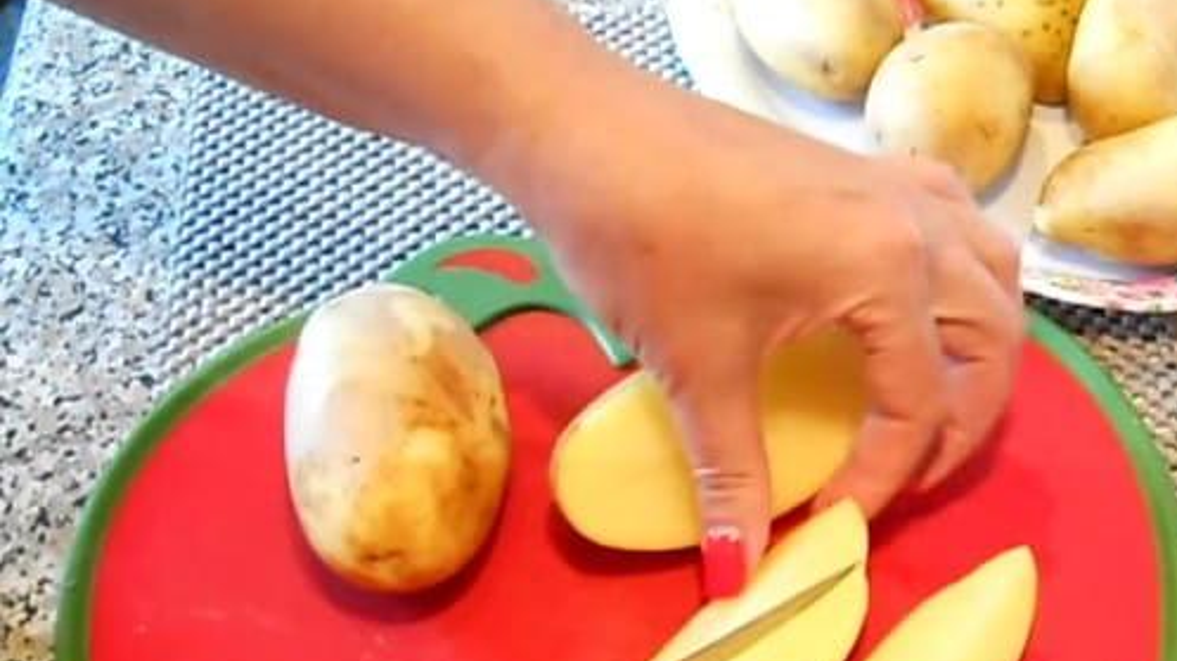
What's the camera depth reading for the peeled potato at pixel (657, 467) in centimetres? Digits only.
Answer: 82.2
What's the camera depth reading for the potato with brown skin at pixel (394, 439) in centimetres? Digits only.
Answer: 78.5
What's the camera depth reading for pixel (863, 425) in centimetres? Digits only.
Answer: 82.4
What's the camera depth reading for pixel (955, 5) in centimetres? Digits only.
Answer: 98.7
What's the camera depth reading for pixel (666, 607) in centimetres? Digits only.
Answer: 82.7
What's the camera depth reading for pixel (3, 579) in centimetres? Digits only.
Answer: 82.8
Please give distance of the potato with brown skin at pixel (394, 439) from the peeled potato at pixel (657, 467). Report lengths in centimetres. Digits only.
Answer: 8.0
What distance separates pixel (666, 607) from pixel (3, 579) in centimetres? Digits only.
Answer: 19.7
